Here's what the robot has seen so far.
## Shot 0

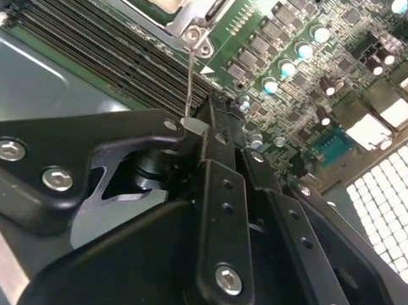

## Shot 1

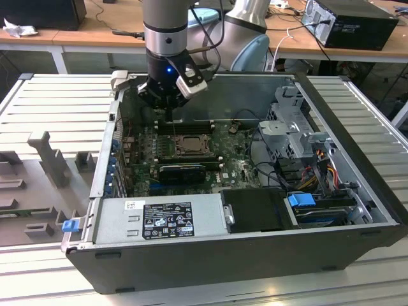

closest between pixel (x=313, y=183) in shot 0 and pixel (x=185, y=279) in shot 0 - Pixel (x=185, y=279) in shot 0
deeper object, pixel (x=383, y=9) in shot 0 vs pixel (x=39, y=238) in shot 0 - Pixel (x=383, y=9) in shot 0
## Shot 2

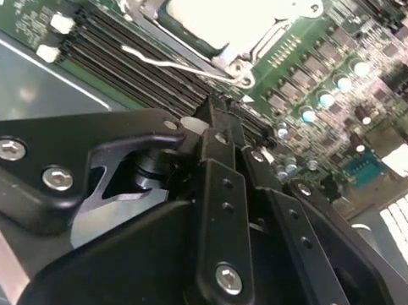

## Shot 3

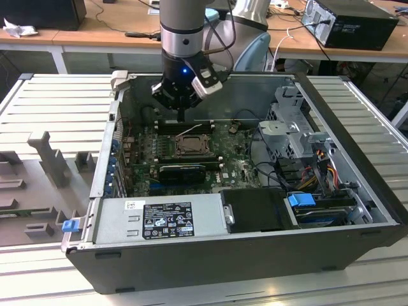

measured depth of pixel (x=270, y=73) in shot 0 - 20.7 cm
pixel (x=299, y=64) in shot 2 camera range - 20.0 cm
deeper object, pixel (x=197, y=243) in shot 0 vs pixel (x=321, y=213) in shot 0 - Pixel (x=321, y=213) in shot 0
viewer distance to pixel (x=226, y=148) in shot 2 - 11.9 cm
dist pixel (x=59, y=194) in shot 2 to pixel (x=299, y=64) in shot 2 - 17.0 cm
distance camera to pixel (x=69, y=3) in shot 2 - 16.7 cm
